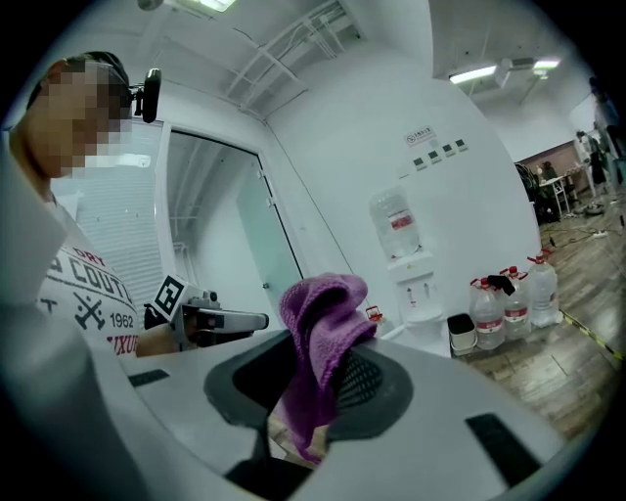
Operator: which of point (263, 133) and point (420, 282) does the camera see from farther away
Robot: point (263, 133)
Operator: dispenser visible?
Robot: yes
